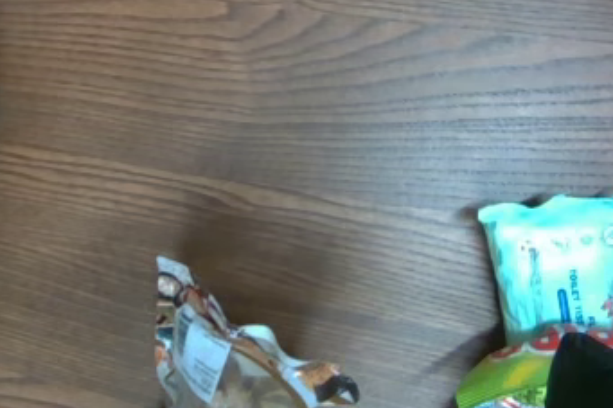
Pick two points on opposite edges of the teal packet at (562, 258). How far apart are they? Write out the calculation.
Actual size: about 7.1 cm
Endpoints: (556, 197), (569, 322)
Apparent size = sqrt((569 - 556)^2 + (322 - 197)^2) = 126 px
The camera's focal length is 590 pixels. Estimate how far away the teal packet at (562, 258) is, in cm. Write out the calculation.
Depth = focal length * actual size / apparent size = 590 * 7.1 / 126 = 33.2 cm
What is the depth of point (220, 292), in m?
0.393
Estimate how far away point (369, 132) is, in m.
0.381
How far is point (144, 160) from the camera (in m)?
0.407
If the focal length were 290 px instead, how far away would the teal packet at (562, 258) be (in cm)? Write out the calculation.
Depth = focal length * actual size / apparent size = 290 * 7.1 / 126 = 16.3 cm
